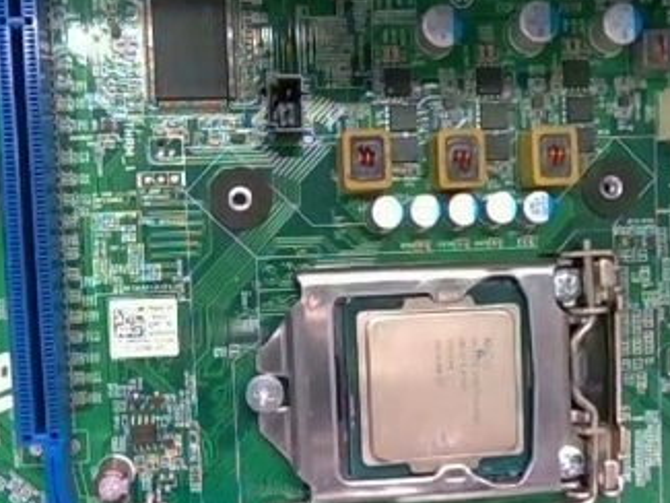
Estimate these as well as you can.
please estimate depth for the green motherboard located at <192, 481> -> The depth is 15.8 centimeters.
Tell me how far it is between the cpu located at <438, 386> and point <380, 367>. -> Around 1.2 centimeters, point to point.
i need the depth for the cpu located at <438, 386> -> Its depth is about 15.8 centimeters.
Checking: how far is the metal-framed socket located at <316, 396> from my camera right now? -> Roughly 15.8 centimeters from the viewpoint.
